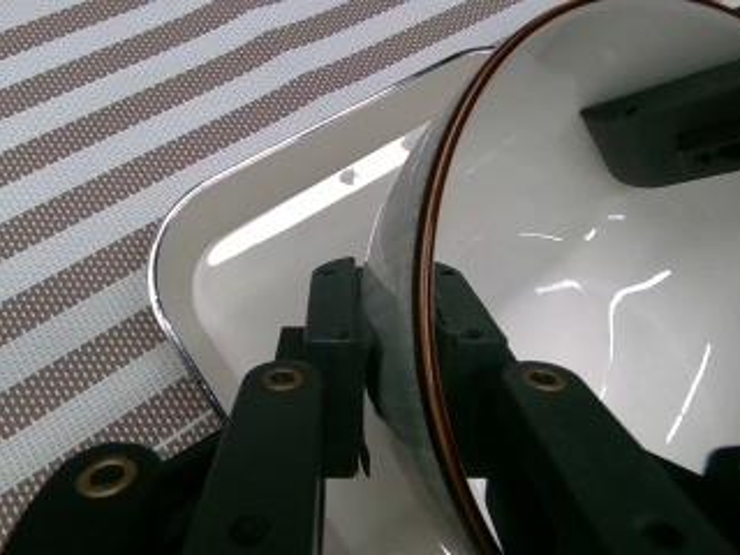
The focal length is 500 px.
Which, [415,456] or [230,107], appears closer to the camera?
[415,456]

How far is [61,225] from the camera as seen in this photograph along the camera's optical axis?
0.473ft

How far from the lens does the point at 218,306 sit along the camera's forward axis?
5.59 inches

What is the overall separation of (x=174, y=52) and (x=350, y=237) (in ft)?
0.31

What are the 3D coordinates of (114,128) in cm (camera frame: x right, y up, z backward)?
(-8.4, 4.9, -15.9)

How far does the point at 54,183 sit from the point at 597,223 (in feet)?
0.54

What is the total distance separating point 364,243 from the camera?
0.16 metres

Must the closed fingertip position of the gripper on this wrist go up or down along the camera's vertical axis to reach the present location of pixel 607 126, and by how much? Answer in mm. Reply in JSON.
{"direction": "up", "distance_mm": 37}

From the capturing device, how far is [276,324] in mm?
144

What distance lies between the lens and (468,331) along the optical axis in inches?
2.98

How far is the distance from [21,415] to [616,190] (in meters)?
0.17

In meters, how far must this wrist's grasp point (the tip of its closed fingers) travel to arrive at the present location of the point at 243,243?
0.06

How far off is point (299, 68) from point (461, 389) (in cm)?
14.7

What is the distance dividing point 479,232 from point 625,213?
4.1cm

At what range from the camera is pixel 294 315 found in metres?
0.14

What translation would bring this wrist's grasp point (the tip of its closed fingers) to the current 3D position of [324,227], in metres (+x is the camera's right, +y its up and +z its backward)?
(-0.017, 0.023, -0.044)

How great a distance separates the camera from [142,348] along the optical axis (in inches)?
5.35

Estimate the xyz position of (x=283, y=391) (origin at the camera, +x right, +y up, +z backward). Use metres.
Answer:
(-0.012, -0.015, -0.067)

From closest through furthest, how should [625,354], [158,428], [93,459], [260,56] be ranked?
[93,459], [158,428], [625,354], [260,56]

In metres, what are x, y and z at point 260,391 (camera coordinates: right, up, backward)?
(-0.015, -0.015, -0.067)

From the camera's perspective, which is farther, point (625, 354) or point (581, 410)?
point (625, 354)

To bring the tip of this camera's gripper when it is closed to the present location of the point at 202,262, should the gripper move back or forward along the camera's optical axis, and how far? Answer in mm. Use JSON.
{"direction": "forward", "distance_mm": 31}

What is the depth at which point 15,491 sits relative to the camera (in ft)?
0.39

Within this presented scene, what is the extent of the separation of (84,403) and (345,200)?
9.6cm

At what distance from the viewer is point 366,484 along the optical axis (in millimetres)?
132

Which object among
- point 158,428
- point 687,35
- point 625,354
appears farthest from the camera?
point 625,354

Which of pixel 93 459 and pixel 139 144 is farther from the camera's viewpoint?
pixel 139 144
